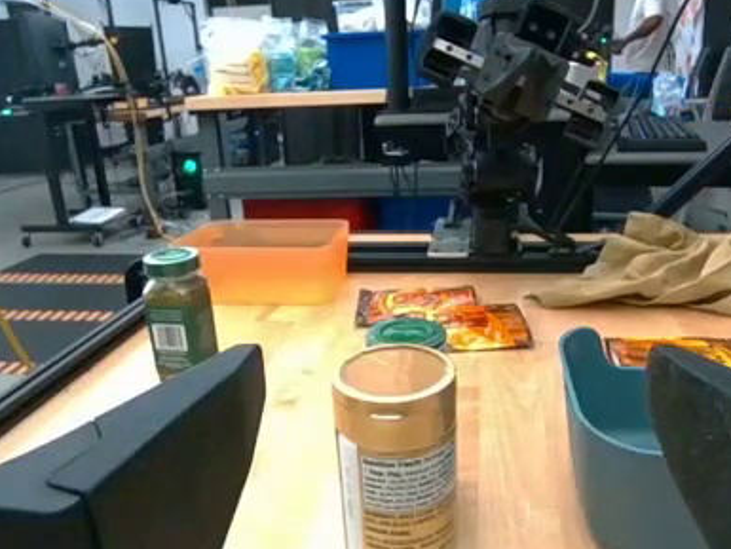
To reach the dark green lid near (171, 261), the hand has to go left.
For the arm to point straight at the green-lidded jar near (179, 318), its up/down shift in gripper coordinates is 15cm down.
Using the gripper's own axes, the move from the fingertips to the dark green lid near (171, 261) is 19cm to the left, 10cm down and 37cm forward.
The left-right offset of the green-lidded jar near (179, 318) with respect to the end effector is 19cm to the left.
